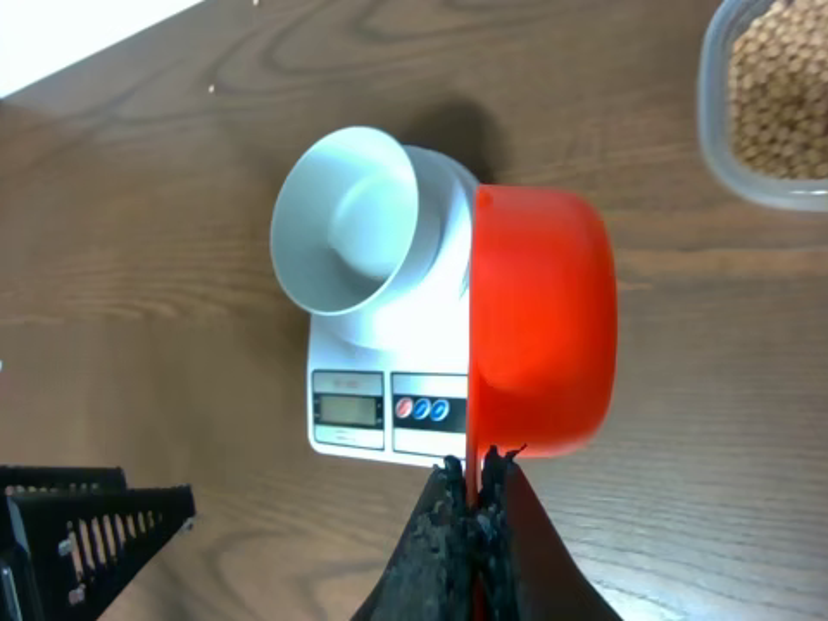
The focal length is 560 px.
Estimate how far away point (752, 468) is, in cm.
29.5
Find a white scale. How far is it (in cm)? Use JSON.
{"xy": [390, 347], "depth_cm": 39.1}
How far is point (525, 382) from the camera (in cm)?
10.1
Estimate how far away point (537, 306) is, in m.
0.102
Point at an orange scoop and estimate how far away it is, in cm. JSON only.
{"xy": [544, 316], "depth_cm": 10.1}
